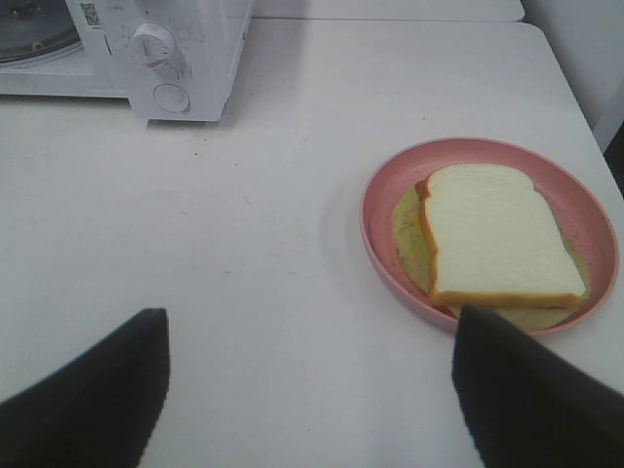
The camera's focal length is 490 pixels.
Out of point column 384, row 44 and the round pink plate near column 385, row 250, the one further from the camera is point column 384, row 44.
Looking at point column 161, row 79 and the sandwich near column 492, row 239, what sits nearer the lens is the sandwich near column 492, row 239.
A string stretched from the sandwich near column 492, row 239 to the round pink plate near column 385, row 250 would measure nine centimetres.
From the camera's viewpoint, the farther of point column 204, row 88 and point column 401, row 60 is point column 401, row 60.
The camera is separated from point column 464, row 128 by fifty-three centimetres.
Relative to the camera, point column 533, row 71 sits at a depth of sixty centimetres.
